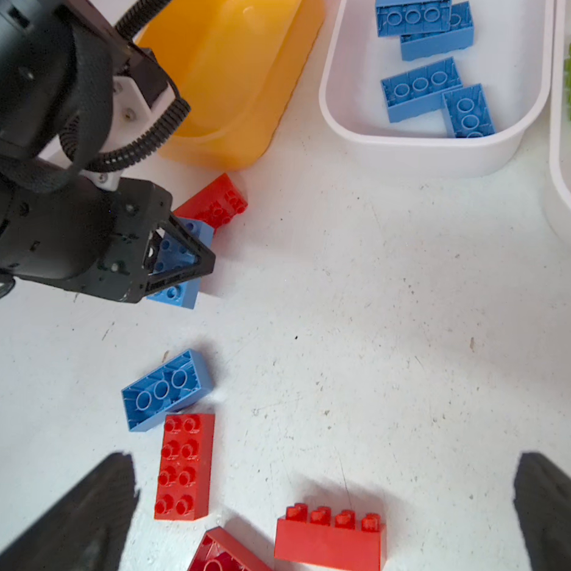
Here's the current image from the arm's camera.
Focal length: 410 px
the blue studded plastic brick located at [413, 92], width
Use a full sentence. The blue studded plastic brick located at [413, 92] has a width of 41 mm.
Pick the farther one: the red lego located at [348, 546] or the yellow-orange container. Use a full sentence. As for the red lego located at [348, 546] and the yellow-orange container, the farther away is the yellow-orange container.
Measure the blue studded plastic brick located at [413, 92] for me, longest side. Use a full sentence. The length of the blue studded plastic brick located at [413, 92] is about 64 mm.
